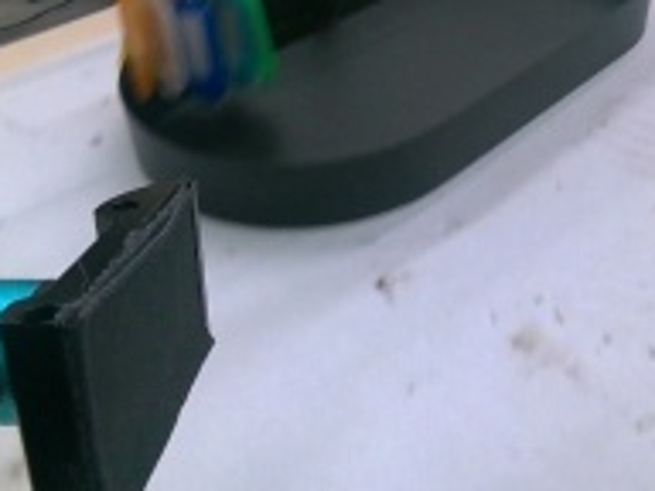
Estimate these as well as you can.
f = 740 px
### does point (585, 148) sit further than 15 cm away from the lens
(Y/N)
Y

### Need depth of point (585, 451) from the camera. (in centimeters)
19.8

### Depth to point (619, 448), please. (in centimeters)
19.8

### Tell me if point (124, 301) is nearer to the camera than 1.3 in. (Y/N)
N

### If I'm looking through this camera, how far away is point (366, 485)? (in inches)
7.8

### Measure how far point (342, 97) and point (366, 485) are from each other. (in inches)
7.7

